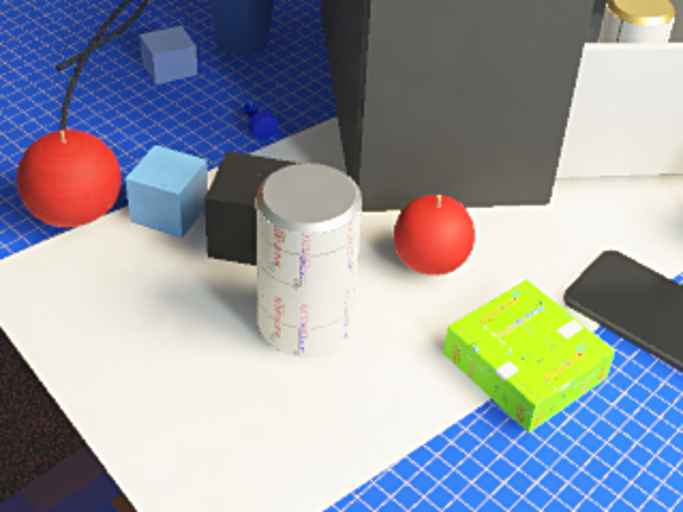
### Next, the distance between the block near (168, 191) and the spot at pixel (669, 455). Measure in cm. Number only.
39.3

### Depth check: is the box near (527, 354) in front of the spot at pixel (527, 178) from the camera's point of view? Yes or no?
yes

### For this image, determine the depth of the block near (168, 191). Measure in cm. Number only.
80.5

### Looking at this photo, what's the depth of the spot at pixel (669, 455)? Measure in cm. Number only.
70.6

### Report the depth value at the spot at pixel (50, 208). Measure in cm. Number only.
79.8

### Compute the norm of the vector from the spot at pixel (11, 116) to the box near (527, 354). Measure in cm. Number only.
48.6

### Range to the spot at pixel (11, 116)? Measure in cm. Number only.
93.3

